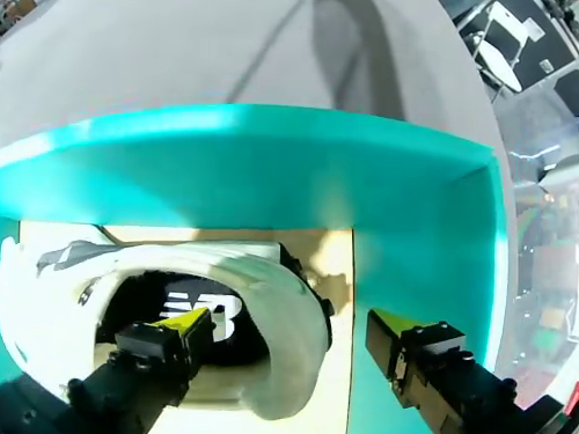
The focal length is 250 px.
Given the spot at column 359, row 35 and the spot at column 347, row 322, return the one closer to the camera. spot at column 347, row 322
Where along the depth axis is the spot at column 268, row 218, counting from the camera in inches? 5.9
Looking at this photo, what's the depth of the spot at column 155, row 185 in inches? 3.4
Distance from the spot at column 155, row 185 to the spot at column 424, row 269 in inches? 4.9
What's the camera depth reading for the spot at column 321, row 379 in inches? 6.9
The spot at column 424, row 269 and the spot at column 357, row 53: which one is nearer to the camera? spot at column 424, row 269
